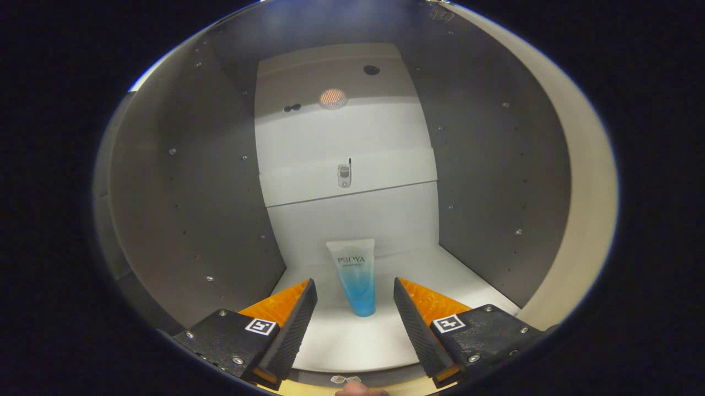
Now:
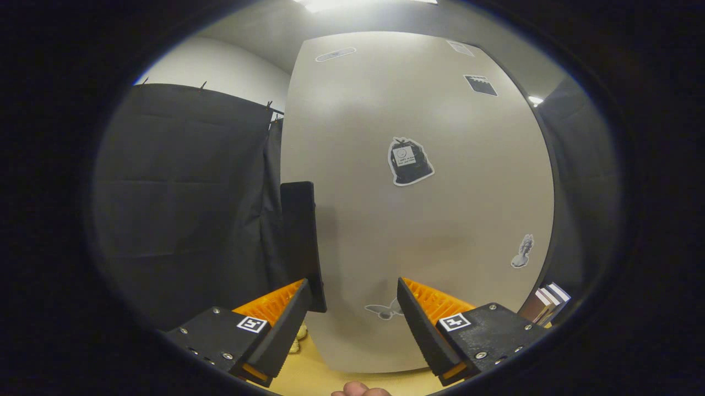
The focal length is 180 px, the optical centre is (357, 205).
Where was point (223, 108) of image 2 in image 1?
out of view
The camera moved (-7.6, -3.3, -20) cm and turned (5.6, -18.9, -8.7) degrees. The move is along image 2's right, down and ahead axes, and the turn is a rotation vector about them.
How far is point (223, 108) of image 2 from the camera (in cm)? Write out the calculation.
In image 1: out of view, so can't triangulate
Depth by eye ≈ 72.3 cm
